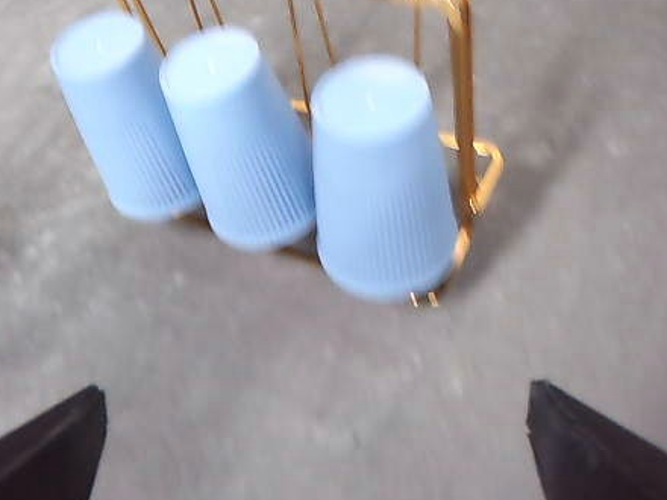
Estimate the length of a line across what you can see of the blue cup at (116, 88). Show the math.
True size ≈ 13.1 cm
Endpoints: (87, 17), (170, 217)
Size in the image = √((170 − 87)² + (217 − 17)²) = 217 px
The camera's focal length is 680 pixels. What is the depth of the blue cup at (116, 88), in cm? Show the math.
Distance = focal length × true size / size in the image = 680 × 13.1 / 217 = 41.1 cm
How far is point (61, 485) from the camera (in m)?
0.104
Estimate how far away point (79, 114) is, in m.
0.405
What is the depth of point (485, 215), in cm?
44.8
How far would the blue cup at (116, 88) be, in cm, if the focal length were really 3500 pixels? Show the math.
Distance = focal length × true size / size in the image = 3500 × 13.1 / 217 = 211.3 cm
